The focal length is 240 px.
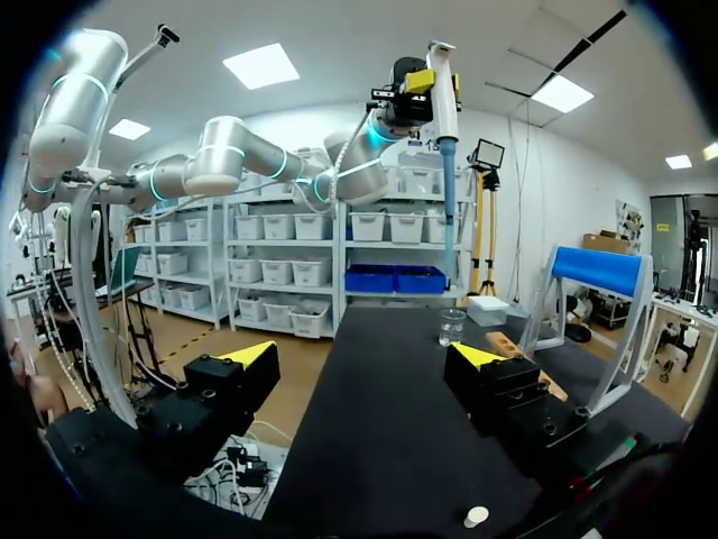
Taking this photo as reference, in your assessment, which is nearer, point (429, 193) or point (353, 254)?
point (429, 193)

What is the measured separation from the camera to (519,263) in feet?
7.860

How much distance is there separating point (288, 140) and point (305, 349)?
2312 millimetres

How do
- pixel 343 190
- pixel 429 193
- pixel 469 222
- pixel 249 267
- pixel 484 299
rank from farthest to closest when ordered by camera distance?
pixel 469 222 > pixel 249 267 > pixel 429 193 > pixel 484 299 > pixel 343 190

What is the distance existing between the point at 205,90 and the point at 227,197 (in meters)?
1.348

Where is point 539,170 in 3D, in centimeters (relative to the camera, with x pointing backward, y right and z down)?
(-225.9, 225.3, -117.9)

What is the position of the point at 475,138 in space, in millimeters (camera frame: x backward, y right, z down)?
(-2291, 1307, -1446)

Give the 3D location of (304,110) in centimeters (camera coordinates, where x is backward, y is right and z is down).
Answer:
(-242.6, -72.9, -186.1)

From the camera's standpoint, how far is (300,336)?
7.264 ft

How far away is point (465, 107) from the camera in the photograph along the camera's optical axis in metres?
2.234

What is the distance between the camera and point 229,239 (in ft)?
6.903

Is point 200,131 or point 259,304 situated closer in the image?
point 259,304

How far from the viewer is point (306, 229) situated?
80.92 inches

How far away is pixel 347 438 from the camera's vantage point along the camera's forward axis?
0.263 meters

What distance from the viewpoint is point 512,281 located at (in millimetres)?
2413

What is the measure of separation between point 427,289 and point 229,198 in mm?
2103

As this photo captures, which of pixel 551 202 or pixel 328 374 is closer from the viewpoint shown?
pixel 328 374

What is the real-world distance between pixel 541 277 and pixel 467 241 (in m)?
1.272

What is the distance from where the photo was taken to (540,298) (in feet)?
1.493

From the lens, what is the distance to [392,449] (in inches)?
9.46

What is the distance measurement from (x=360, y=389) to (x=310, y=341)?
6.109ft

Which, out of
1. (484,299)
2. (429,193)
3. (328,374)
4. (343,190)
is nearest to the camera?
(328,374)

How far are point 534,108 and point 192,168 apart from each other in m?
3.244
